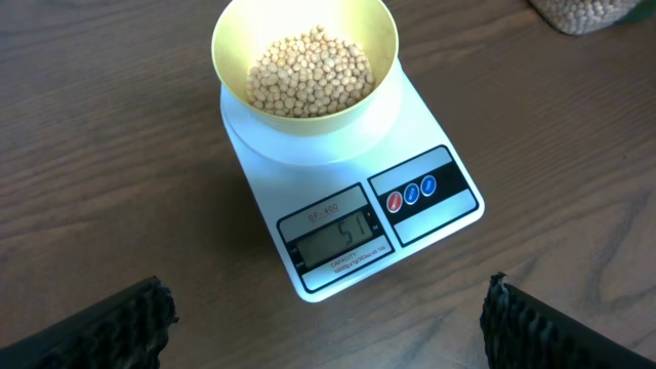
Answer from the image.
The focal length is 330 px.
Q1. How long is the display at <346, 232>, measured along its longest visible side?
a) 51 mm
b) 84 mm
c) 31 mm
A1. a)

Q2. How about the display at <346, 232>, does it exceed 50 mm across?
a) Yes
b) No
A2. b)

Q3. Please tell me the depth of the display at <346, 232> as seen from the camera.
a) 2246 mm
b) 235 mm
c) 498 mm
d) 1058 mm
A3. b)

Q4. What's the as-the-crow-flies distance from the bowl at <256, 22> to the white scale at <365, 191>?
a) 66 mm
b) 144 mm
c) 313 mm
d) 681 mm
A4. b)

